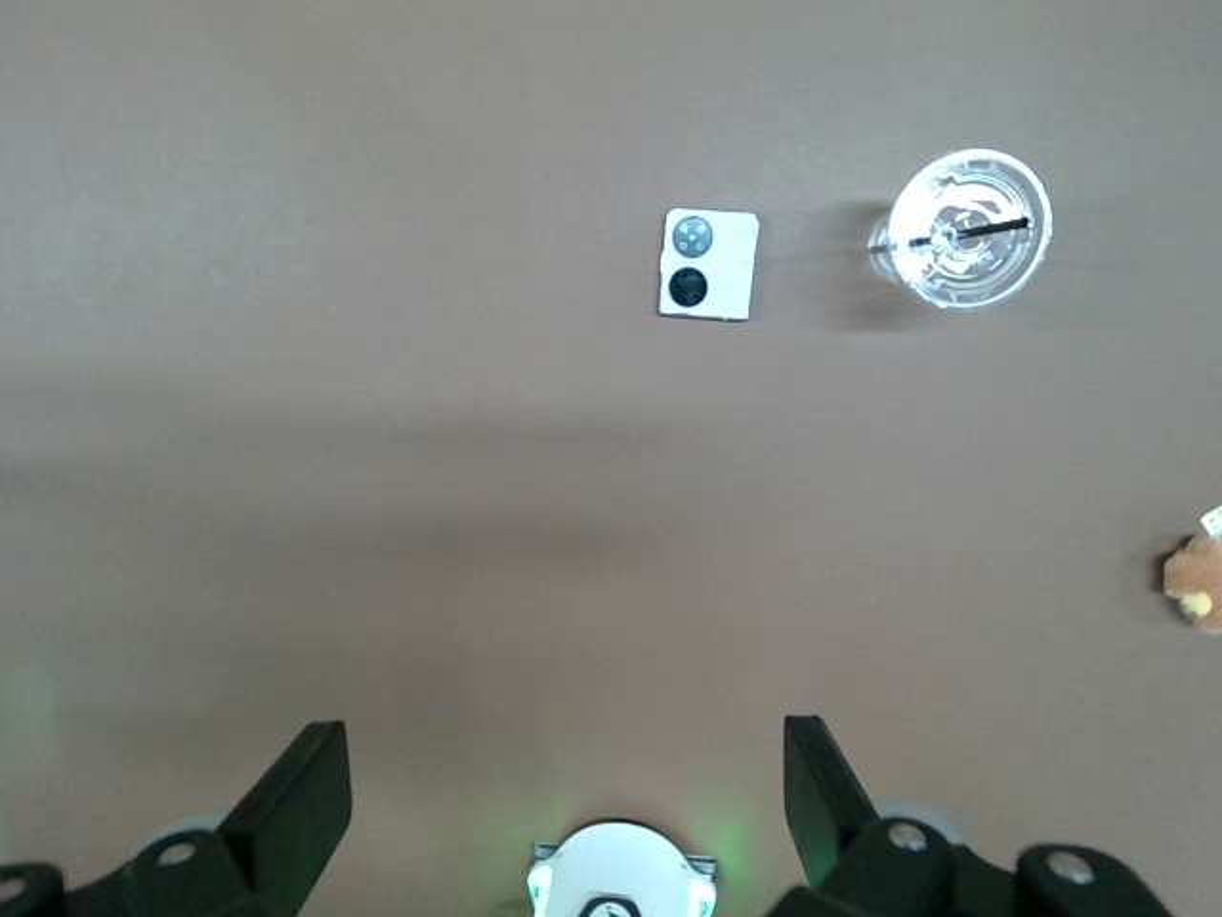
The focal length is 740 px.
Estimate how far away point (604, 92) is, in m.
0.594
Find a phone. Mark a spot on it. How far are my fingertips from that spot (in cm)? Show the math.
Where the fingertips would meet: pixel (567, 730), depth ≈ 16.4 cm
Phone: pixel (707, 264), depth ≈ 61.3 cm
Ahead = object depth - fingertip depth = 61.3 - 16.4 = 44.9 cm
Right of the fingertips ≈ 8.7 cm
Down from the fingertips ≈ -22.3 cm
Straight-line distance = sqrt(ahead^2 + right^2 + down^2) = sqrt(44.9^2 + 8.7^2 + (-22.3)^2) = 50.9 cm
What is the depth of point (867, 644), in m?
0.671
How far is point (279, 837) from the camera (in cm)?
11.9
